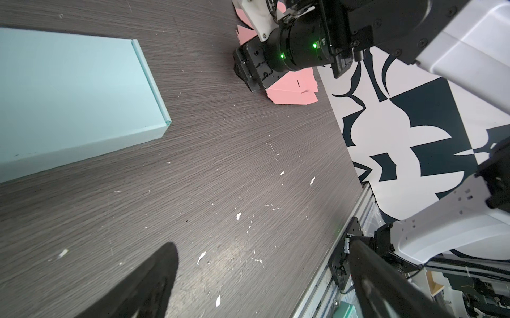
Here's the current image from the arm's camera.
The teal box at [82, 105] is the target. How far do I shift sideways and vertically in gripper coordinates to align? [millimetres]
The gripper should go 164 millimetres to the left and 50 millimetres up.
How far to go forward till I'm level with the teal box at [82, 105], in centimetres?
10.6 centimetres forward.
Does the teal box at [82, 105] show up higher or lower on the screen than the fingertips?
In the picture, the teal box at [82, 105] appears higher than the fingertips.
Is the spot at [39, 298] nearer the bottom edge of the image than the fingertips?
Yes.
